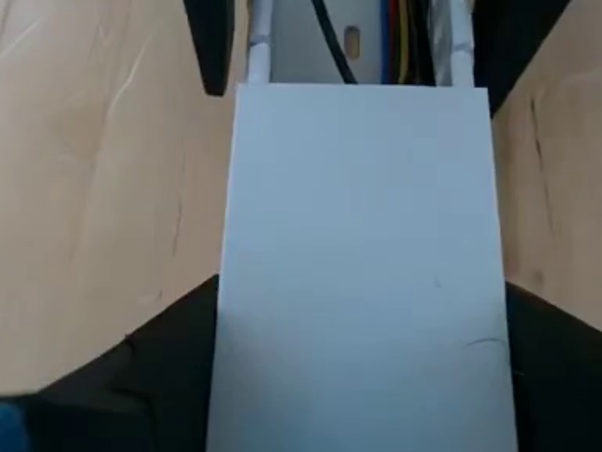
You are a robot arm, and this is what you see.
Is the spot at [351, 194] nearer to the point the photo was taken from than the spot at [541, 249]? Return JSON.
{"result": true}

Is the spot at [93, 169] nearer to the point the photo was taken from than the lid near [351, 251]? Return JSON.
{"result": false}

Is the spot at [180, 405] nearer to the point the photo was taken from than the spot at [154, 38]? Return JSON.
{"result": true}

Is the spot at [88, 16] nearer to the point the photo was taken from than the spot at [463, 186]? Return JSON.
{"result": false}

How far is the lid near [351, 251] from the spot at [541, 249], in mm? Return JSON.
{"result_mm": 78}

